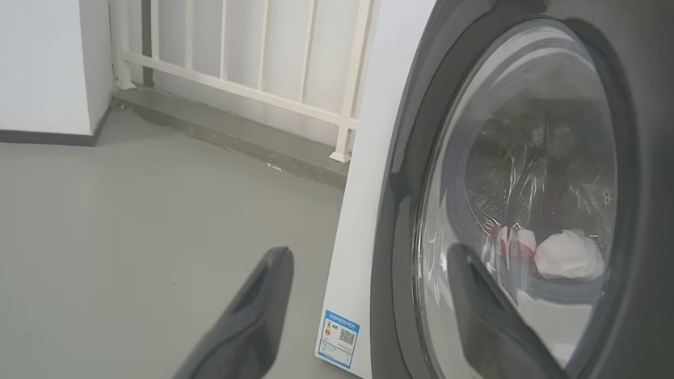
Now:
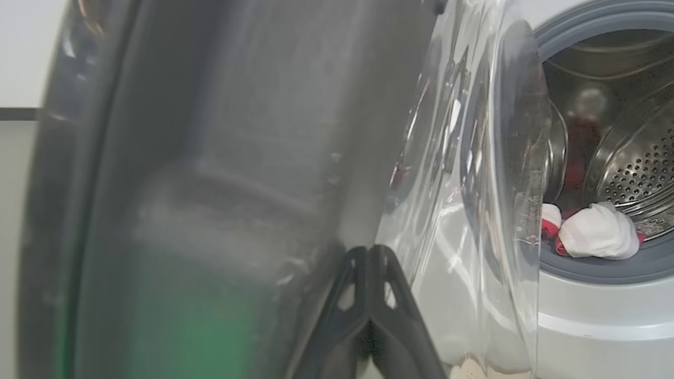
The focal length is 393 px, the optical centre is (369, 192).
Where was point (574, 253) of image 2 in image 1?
[545, 274]
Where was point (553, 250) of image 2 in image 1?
[528, 270]
